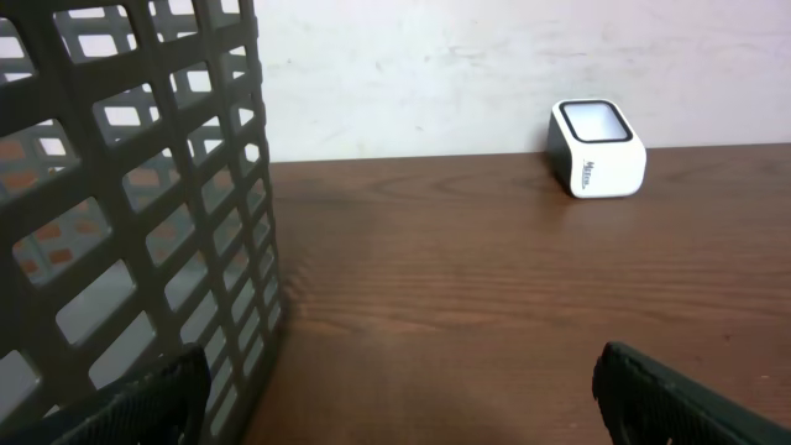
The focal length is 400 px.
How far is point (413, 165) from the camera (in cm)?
59.1
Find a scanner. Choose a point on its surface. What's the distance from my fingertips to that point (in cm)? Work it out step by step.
Where the fingertips would meet: pixel (394, 365), depth ≈ 9.5 cm
Scanner: pixel (597, 147), depth ≈ 46.2 cm
Ahead = object depth − fingertip depth = 46.2 − 9.5 = 36.7 cm
Right of the fingertips ≈ 23.1 cm
Down from the fingertips ≈ -12.2 cm
Straight-line distance = √(ahead² + right² + down²) = √(36.7² + 23.1² + (-12.2)²) = 45.0 cm
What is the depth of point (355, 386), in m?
0.281
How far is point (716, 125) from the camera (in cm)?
59.2
